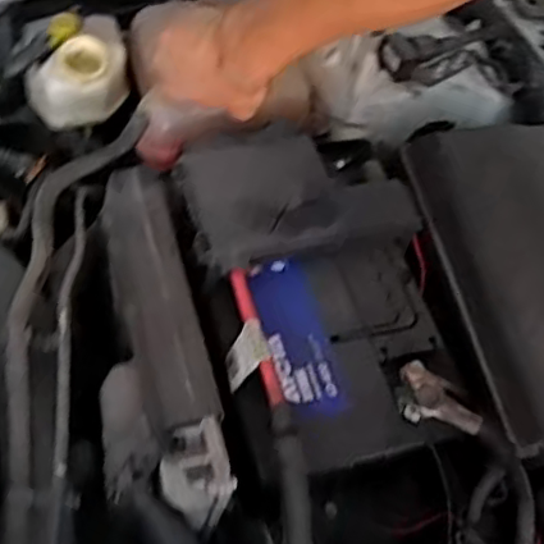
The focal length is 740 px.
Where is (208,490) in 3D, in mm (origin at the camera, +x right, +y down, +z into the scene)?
(-41, 133, 470)

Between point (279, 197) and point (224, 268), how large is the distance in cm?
7.2

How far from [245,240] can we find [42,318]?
0.165 m

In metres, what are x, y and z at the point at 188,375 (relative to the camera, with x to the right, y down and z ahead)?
(-0.055, 0.067, 0.490)

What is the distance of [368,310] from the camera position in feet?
1.904

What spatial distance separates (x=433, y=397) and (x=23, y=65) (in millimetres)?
432

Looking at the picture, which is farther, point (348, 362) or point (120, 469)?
point (348, 362)

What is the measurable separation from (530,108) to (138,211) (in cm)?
40.7

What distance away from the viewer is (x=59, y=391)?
49.6cm

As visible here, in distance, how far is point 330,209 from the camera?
573 mm

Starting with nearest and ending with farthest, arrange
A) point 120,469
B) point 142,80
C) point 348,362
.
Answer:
point 120,469
point 348,362
point 142,80

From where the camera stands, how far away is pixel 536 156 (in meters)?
0.678

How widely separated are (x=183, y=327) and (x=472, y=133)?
0.317 m

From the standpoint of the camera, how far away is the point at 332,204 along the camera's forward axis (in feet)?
1.889

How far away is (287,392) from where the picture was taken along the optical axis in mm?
531

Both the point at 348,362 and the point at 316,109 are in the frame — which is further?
the point at 316,109

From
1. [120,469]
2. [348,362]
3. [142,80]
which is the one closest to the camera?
[120,469]

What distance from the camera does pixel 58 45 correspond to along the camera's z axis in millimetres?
635

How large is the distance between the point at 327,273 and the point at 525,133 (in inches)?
9.44

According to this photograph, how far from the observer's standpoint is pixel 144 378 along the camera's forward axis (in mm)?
504

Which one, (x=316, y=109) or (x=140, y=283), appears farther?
(x=316, y=109)

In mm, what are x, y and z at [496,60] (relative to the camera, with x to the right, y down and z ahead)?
(212, -202, 725)

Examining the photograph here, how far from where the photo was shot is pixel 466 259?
0.614 meters
